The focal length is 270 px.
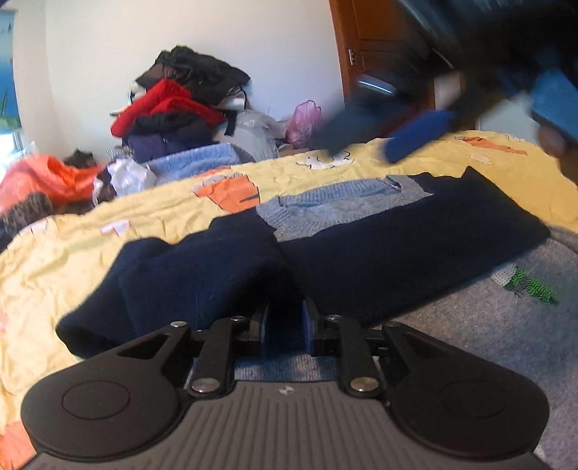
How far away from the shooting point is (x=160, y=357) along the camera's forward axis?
68 millimetres

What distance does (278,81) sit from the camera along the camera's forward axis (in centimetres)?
189.7

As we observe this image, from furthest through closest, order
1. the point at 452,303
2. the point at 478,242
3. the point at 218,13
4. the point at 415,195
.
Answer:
the point at 218,13
the point at 415,195
the point at 478,242
the point at 452,303

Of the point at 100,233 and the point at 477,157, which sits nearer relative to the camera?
the point at 100,233

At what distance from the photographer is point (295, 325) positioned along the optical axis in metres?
0.15

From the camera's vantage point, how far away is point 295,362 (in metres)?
0.14

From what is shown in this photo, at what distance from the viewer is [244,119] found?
1587 mm

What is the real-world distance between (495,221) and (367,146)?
0.35 meters

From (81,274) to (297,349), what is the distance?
0.26 m

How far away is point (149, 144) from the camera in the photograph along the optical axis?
1.27 m

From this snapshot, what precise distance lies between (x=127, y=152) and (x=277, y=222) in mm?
1425

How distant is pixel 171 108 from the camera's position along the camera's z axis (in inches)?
49.47

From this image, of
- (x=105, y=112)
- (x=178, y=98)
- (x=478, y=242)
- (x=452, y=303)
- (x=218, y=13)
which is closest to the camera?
(x=452, y=303)

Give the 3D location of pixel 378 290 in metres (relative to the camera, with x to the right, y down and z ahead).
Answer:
(0.059, 0.032, 0.164)

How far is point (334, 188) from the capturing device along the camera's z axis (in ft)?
1.08

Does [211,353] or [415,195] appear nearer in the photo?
[211,353]

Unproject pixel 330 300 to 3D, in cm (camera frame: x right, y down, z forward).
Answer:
(2.8, 3.7, 16.2)

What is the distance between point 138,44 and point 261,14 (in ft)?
3.42

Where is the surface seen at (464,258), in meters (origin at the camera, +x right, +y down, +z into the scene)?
(0.138, 0.014, 0.175)

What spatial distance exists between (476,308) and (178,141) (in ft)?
4.85

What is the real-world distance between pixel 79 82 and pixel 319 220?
2.72m

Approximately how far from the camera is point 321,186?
35.8 cm

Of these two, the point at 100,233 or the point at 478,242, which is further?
the point at 100,233
